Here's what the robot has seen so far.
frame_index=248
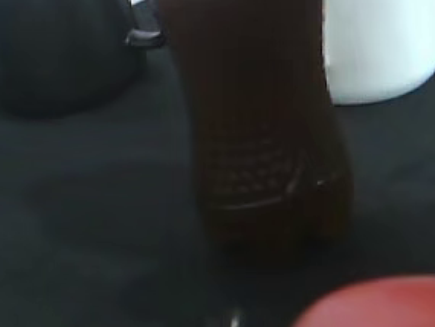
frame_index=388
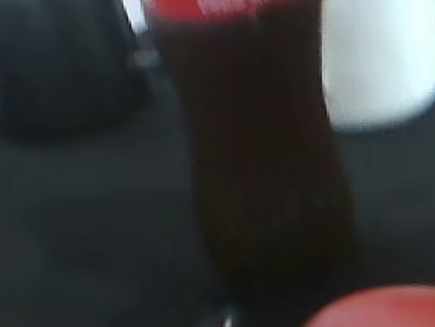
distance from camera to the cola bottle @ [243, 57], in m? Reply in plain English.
Somewhere near 0.224 m.

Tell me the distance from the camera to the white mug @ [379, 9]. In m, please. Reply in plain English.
It's 0.333 m away.

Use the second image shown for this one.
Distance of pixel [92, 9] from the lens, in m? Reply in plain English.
I'd say 0.395 m.

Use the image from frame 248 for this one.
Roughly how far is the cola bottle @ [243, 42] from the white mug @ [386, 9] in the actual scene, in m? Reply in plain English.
About 0.134 m, straight-line.

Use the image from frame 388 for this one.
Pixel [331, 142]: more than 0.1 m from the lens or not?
Yes.

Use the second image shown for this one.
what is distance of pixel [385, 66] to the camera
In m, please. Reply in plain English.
Maybe 0.344 m.

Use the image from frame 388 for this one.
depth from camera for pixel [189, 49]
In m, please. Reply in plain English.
Estimated at 0.225 m.

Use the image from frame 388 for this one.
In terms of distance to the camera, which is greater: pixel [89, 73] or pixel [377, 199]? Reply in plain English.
That's pixel [89, 73].

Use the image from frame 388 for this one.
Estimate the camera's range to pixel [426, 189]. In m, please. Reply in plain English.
Approximately 0.306 m.

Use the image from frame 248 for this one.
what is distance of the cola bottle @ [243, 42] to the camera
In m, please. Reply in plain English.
0.224 m.

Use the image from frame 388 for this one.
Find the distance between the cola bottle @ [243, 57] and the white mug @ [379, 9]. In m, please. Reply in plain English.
Best guess: 0.132 m.

